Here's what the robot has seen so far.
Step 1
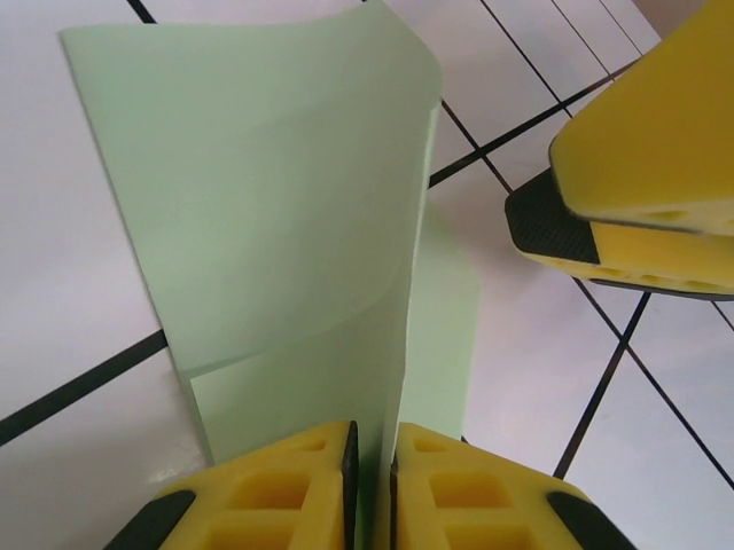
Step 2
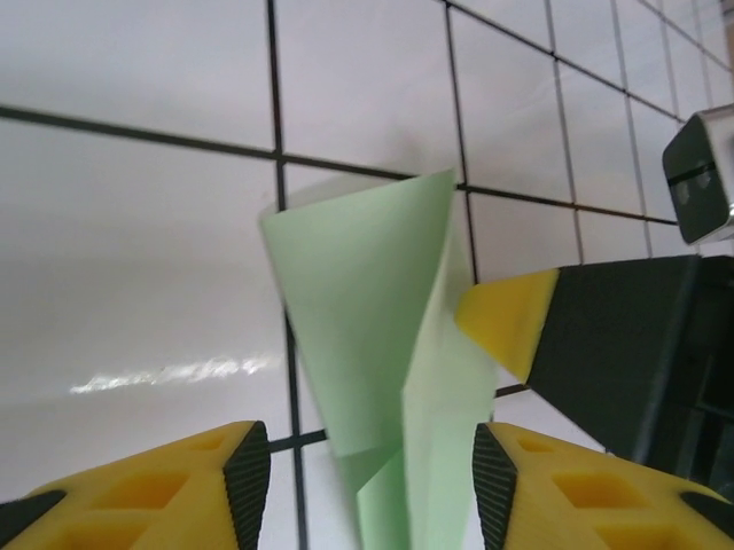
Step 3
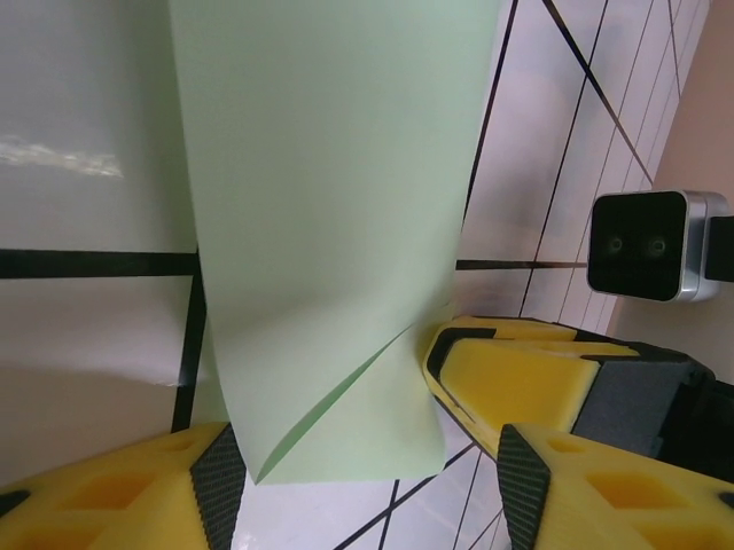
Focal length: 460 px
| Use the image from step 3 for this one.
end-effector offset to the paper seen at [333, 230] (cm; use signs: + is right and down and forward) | -0.9, -3.6, 2.9 |
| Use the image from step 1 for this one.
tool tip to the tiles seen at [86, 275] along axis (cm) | 1.7 |
